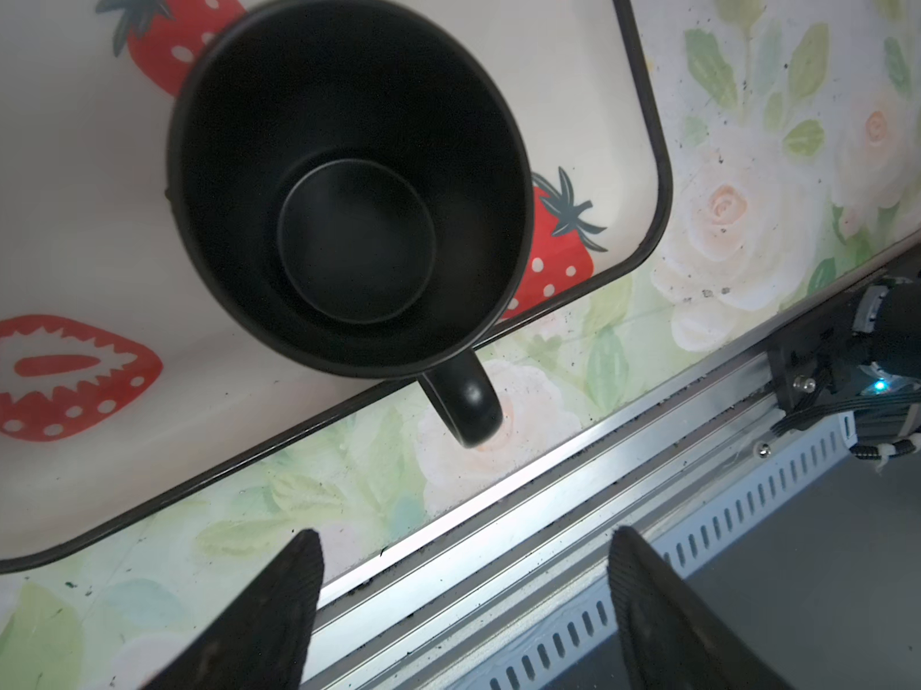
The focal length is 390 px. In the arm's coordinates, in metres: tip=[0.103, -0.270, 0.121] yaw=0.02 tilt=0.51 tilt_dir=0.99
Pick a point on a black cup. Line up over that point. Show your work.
Black cup: at (349, 197)
Spot straight below the gripper: (400, 428)
Error right in the picture ≈ -0.023 m
Error up in the picture ≈ 0.101 m
Picture right, in the arm's axes = (cos(yaw), sin(yaw)) = (cos(0.02), sin(0.02)) = (1.000, 0.020)
Picture up, in the arm's axes = (-sin(yaw), cos(yaw)) = (-0.020, 1.000)
Move = error right × picture right + error up × picture up = -0.023 × (1.000, 0.020) + 0.101 × (-0.020, 1.000) = (-0.025, 0.101) m
New position = tip + move = (0.103, -0.270) + (-0.025, 0.101) = (0.078, -0.169) m
Distance to move = √((-0.025)² + 0.101²) = 0.104 m
Lined up to begin with (within 0.02 m)? 0.104 ≥ 0.02, so no
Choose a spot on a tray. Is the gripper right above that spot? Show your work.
Tray: at (49, 179)
Spot straight below the gripper: (400, 428)
Error right in the picture ≈ -0.131 m
Error up in the picture ≈ 0.103 m
Picture right, in the arm's axes = (cos(yaw), sin(yaw)) = (cos(0.02), sin(0.02)) = (1.000, 0.020)
Picture up, in the arm's axes = (-sin(yaw), cos(yaw)) = (-0.020, 1.000)
Move = error right × picture right + error up × picture up = -0.131 × (1.000, 0.020) + 0.103 × (-0.020, 1.000) = (-0.133, 0.100) m
New position = tip + move = (0.103, -0.270) + (-0.133, 0.100) = (-0.030, -0.170) m
Distance to move = √((-0.133)² + 0.100²) = 0.166 m
Lined up (within 0.02 m)? 0.166 ≥ 0.02, so no
